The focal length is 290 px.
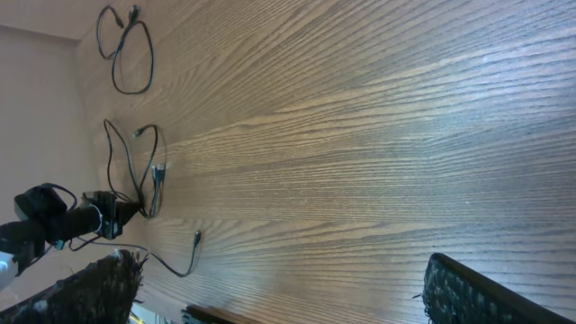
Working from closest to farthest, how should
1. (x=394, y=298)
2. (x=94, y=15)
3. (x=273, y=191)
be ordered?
(x=394, y=298)
(x=273, y=191)
(x=94, y=15)

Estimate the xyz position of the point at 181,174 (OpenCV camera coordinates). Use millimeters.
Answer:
(-216, 28, 606)

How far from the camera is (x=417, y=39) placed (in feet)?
0.97

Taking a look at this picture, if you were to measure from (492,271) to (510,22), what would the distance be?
0.748ft

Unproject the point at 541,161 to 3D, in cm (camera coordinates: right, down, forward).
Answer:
(21.8, 0.1, 24.6)

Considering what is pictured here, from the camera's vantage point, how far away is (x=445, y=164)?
29.3cm

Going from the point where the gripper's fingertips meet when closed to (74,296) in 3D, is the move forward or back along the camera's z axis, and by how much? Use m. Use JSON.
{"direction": "back", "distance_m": 0.029}

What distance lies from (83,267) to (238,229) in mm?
670

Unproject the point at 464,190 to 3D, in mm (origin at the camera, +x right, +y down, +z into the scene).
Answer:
(176, 29, 285)

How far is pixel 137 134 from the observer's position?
2.331 feet

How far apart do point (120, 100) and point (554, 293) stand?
87.0cm

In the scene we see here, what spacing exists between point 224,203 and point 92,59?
64.9cm

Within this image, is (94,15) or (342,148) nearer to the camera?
(342,148)

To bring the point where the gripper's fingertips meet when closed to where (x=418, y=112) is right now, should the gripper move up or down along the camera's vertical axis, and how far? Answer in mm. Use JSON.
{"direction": "up", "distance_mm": 84}

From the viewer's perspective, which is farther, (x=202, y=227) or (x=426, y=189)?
(x=202, y=227)

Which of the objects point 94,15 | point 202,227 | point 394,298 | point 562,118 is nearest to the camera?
point 562,118

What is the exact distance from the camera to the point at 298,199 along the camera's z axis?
0.42 metres

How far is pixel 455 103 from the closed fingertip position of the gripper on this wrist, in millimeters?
264

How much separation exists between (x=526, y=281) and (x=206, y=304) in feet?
1.82

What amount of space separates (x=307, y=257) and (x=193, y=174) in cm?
28.9

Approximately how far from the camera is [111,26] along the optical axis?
2.384 ft

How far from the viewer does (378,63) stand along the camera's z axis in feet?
1.06

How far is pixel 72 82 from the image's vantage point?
35.18 inches

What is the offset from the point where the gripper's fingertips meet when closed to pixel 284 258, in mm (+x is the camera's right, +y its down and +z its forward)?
(-1, 117, 357)

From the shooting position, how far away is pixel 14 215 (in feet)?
2.50

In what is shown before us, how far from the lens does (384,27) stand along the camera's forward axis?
1.027ft

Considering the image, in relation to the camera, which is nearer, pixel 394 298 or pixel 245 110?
pixel 394 298
